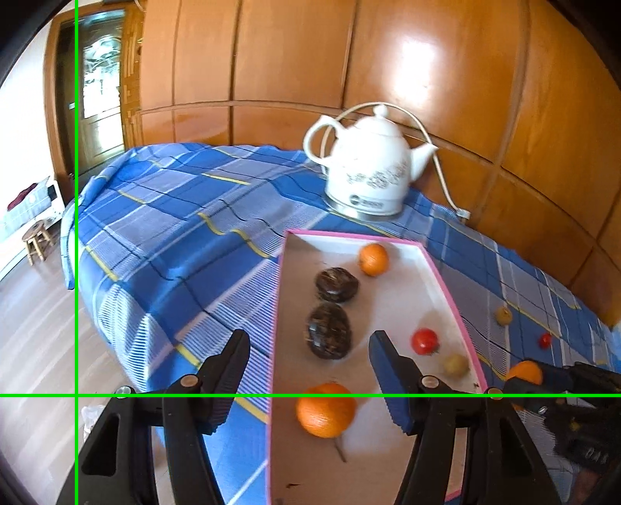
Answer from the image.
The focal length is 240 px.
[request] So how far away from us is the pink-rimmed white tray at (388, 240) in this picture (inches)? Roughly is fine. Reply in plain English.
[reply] About 12 inches from the camera.
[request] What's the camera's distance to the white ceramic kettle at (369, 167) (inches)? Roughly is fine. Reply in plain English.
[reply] Estimated at 13 inches.
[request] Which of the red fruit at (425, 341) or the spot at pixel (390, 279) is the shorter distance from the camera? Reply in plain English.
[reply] The red fruit at (425, 341) is nearer.
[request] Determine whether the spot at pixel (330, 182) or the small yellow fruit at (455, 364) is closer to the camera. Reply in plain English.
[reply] The small yellow fruit at (455, 364) is nearer.
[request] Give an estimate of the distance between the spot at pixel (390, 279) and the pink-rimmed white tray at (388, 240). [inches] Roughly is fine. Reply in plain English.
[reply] 2 inches
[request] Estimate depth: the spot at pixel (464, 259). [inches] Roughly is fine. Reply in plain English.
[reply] That's 14 inches.
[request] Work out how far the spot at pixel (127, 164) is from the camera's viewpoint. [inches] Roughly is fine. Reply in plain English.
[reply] The camera is 20 inches from the spot at pixel (127, 164).
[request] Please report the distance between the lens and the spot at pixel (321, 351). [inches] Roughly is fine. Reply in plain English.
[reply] Looks like 7 inches.
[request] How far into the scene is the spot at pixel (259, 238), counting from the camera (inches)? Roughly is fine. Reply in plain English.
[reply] Estimated at 12 inches.
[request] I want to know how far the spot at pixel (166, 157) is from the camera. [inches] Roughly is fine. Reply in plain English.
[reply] About 22 inches.
